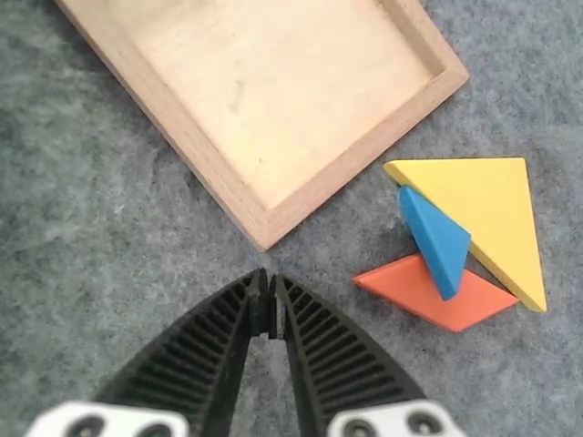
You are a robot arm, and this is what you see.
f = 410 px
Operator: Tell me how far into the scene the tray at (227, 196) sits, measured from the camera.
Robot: About 14.5 centimetres from the camera.
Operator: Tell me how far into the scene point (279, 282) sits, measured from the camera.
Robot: About 12.9 centimetres from the camera.
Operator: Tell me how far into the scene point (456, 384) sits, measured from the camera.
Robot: About 16.9 centimetres from the camera.
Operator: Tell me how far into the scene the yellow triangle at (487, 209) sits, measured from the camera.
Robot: About 17.4 centimetres from the camera.
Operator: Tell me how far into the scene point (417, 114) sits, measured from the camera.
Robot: About 17.3 centimetres from the camera.
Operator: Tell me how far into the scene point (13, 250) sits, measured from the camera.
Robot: About 13.2 centimetres from the camera.
